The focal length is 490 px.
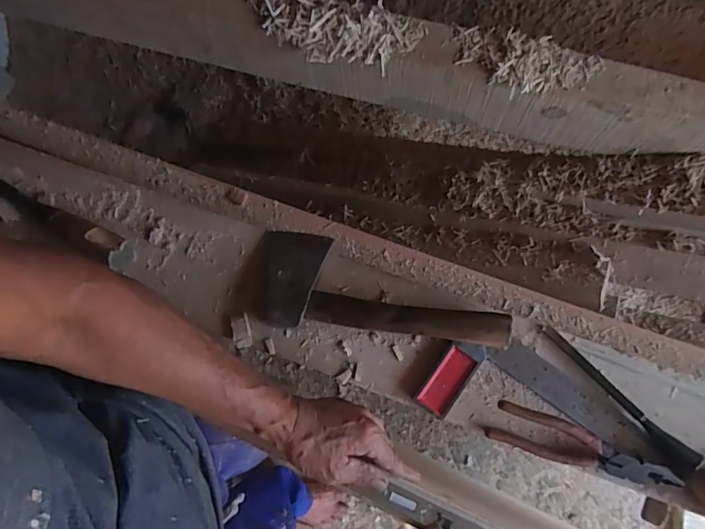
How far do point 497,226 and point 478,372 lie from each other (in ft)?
1.056

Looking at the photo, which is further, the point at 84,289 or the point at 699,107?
the point at 699,107

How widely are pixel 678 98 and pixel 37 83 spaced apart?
1576mm

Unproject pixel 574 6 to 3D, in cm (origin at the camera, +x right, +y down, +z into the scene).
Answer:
(39.3, -45.6, 87.4)

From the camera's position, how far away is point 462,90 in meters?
0.657

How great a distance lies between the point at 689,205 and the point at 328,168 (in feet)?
2.105

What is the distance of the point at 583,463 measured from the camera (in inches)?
20.74

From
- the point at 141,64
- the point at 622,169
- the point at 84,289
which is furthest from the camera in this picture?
the point at 141,64

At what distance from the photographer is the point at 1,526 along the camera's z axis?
223 millimetres

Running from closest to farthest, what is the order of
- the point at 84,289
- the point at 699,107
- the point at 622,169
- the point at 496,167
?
the point at 84,289 < the point at 699,107 < the point at 622,169 < the point at 496,167

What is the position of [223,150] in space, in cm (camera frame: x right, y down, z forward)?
(-33.7, -29.8, 129.0)

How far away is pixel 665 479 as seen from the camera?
510mm

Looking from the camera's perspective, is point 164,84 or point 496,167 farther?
point 164,84

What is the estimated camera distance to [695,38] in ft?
2.808

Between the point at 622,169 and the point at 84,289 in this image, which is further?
the point at 622,169

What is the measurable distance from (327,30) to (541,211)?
0.420 meters

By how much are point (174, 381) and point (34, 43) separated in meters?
1.433

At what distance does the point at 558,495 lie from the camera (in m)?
1.166

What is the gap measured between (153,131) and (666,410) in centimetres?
131.1

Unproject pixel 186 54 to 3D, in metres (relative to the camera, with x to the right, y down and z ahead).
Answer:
(-0.254, -0.323, 0.756)

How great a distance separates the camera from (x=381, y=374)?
0.568 m

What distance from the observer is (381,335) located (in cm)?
57.4

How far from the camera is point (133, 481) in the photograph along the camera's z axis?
35.9cm
